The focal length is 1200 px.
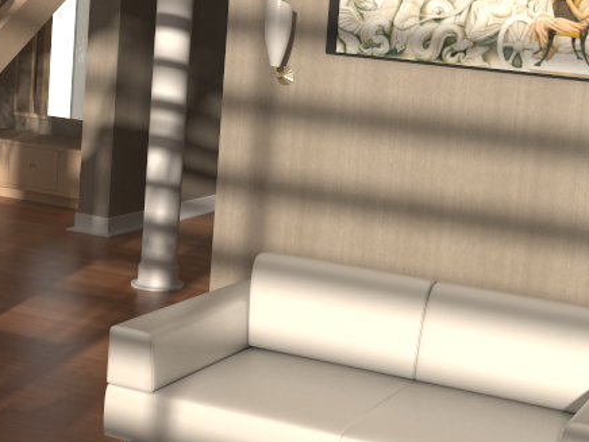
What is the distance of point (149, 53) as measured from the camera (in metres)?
8.45

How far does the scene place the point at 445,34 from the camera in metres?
4.63

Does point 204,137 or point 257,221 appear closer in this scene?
point 257,221

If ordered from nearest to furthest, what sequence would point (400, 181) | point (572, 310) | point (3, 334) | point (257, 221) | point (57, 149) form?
point (572, 310)
point (400, 181)
point (257, 221)
point (3, 334)
point (57, 149)

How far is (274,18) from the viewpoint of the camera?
4.82m

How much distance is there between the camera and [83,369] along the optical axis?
18.2ft

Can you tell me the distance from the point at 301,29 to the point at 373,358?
142cm

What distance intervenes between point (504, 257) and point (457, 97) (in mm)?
653

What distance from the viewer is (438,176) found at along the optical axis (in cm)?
474

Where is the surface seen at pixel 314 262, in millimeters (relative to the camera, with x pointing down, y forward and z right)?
(157, 4595, 77)

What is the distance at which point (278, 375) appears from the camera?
14.2 feet

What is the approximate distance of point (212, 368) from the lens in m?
4.39

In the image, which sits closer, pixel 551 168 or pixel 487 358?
pixel 487 358

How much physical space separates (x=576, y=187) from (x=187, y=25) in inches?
118

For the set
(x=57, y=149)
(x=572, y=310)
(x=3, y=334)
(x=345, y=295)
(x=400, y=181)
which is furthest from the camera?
(x=57, y=149)

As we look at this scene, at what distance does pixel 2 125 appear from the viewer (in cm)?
1006

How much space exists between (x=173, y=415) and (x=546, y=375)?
126 cm

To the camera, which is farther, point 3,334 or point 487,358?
point 3,334

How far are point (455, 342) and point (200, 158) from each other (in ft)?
17.1

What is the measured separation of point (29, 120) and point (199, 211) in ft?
5.55

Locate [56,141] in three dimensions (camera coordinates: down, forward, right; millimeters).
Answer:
(-618, 9426, -1806)

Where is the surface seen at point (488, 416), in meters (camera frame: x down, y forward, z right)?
(0.65, 3.99, 0.64)

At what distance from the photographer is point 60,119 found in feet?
32.0
